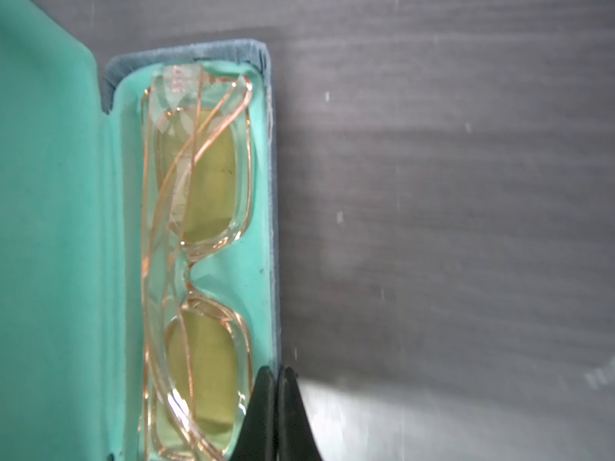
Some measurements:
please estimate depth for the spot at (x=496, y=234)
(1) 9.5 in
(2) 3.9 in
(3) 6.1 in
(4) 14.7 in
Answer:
(2) 3.9 in
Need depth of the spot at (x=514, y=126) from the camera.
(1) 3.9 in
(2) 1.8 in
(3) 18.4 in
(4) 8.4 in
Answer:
(1) 3.9 in
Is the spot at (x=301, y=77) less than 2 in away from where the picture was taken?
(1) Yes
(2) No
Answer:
(2) No
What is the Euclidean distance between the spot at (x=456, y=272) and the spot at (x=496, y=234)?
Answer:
0.7 in
